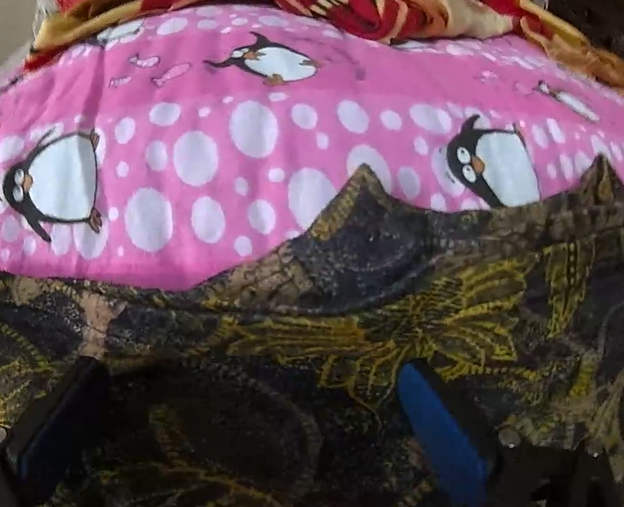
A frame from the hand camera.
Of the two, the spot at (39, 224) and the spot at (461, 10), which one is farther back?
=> the spot at (461, 10)
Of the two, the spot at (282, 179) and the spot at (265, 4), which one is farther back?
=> the spot at (265, 4)
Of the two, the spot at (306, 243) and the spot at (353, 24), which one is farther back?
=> the spot at (353, 24)
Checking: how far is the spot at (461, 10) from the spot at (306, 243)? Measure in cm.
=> about 24.5cm
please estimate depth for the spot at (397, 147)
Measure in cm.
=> about 13.0cm
